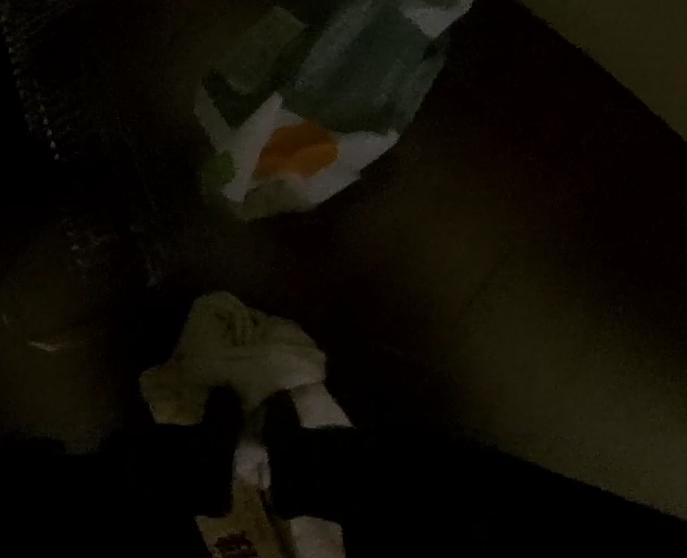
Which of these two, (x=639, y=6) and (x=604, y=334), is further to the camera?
(x=604, y=334)

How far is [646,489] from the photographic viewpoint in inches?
8.02

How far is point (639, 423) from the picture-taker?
0.675ft

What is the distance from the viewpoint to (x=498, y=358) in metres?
0.212

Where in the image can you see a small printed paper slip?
[237,540]

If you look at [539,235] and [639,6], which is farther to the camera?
[539,235]

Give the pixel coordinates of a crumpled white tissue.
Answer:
(242,352)

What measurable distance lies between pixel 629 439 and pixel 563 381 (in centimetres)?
3.8

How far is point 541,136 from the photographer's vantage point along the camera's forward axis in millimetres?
211

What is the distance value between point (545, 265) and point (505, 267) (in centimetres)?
1.6

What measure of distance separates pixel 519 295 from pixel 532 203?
3.4 centimetres

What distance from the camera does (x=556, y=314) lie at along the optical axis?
0.210 meters

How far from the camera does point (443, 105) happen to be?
8.45 inches

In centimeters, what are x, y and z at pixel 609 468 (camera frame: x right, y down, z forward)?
(10.5, 7.2, 20.6)

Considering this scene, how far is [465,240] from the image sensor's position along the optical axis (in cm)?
21.3

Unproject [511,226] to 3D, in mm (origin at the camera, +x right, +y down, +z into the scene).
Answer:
(62, -19, 212)

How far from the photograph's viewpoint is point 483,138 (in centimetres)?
21.3

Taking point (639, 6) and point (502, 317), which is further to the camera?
point (502, 317)

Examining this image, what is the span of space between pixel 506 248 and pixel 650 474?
0.109 m
